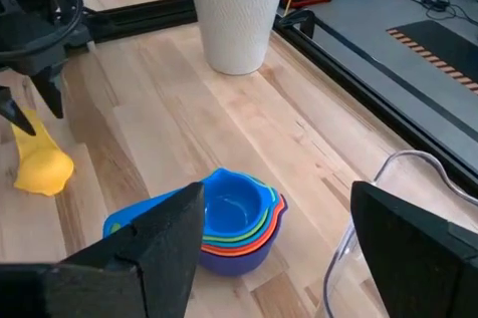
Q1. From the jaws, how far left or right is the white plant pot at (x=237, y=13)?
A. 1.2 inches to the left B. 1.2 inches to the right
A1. A.

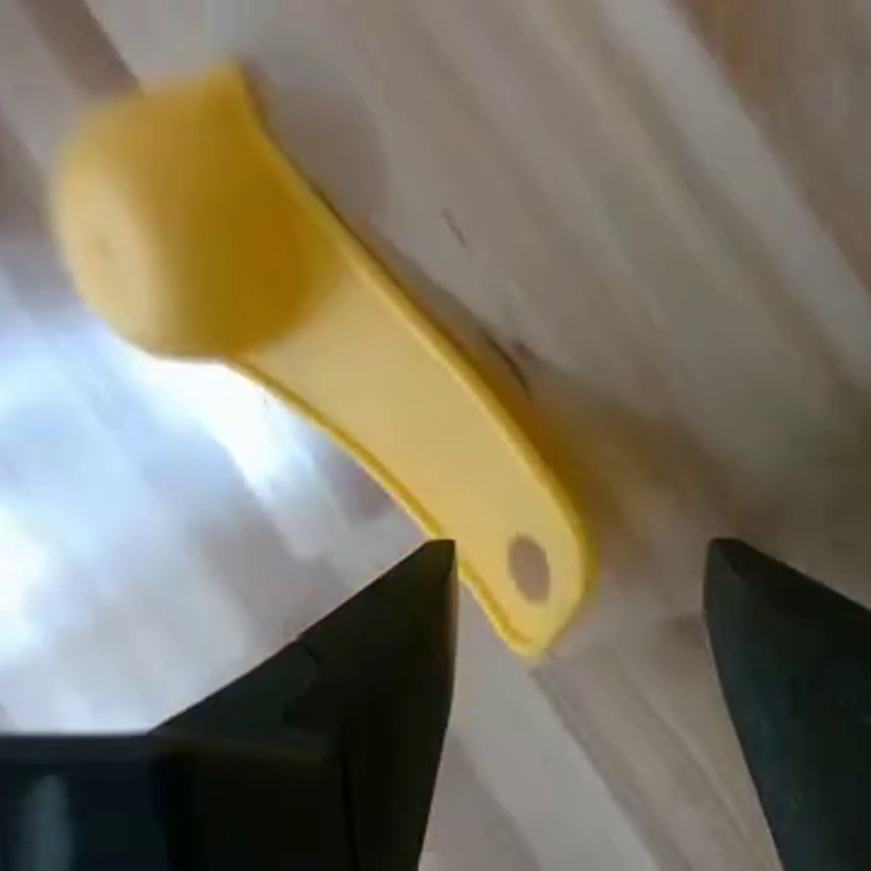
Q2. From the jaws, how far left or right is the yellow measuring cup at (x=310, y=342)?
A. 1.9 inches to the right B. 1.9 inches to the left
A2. B.

